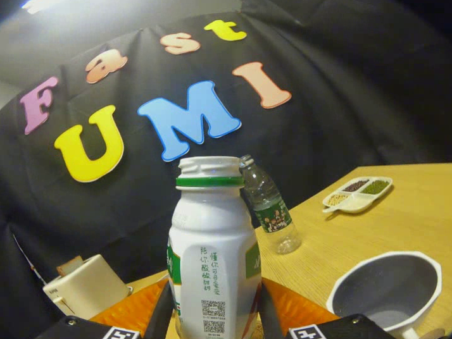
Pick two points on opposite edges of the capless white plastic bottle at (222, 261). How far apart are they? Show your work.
Real size ≈ 4.9 cm
Edges: (168, 266), (260, 258)
Size in the image = √((260 − 168)² + (266 − 258)²) = 92 px
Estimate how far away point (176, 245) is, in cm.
10.0
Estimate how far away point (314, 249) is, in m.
0.300
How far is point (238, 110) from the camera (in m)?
0.724
